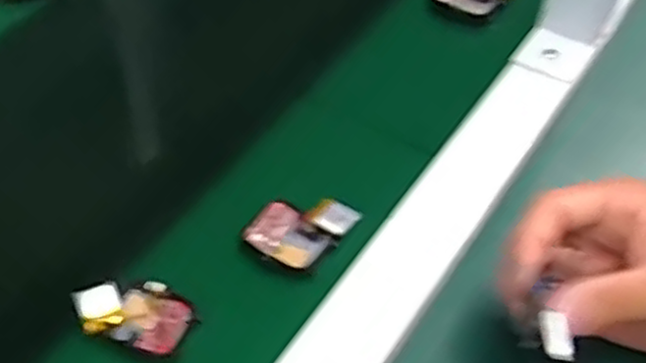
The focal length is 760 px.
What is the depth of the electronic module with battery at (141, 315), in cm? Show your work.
Edges: (74, 292), (187, 333)
Actual size ≈ 6.0 cm
Size in pixels = √((187 − 74)² + (333 − 292)²) = 120 px
Distance from the camera = focal length × actual size ÷ size in pixels = 760 × 6.0 ÷ 120 = 38.0 cm
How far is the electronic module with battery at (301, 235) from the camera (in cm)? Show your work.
Edges: (243, 228), (352, 228)
Actual size ≈ 6.0 cm
Size in pixels = 352 − 243 = 109 px
Distance from the camera = focal length × actual size ÷ size in pixels = 760 × 6.0 ÷ 109 = 41.8 cm
